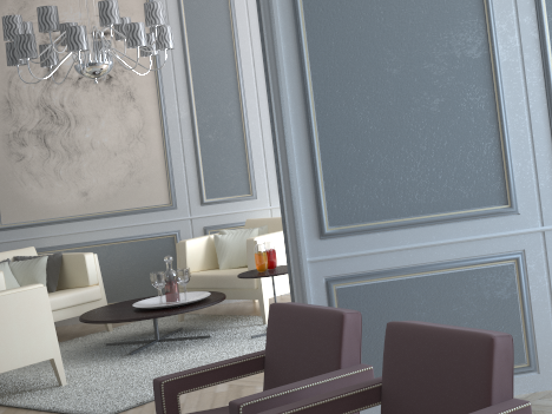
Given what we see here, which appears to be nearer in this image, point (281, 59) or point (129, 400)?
point (281, 59)

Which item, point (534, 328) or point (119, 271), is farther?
point (119, 271)

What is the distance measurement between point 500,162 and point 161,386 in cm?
171

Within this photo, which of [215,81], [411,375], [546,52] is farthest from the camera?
[215,81]

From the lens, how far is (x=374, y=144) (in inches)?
167

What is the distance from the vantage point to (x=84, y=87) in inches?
309

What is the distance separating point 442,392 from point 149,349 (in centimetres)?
400

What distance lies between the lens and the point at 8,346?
5.57 metres

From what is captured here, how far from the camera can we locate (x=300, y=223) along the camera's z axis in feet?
13.9

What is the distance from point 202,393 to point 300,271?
46.2 inches

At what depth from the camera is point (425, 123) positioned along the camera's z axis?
13.9ft

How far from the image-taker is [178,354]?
6.18m

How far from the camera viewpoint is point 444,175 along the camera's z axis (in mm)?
4244

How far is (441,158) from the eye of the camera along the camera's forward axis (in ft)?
13.9

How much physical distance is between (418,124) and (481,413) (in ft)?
6.38

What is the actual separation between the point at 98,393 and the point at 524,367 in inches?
88.0

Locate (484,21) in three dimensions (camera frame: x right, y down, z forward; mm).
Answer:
(853, -760, 4202)

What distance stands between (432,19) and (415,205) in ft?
2.52

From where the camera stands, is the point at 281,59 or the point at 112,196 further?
the point at 112,196

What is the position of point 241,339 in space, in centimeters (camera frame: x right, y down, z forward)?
(-20, 77, 637)

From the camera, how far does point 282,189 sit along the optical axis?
14.0 feet

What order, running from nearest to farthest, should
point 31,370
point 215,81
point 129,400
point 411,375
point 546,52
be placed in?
1. point 411,375
2. point 546,52
3. point 129,400
4. point 31,370
5. point 215,81

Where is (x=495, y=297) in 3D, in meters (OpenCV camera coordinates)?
(0.90, 0.38, 4.28)
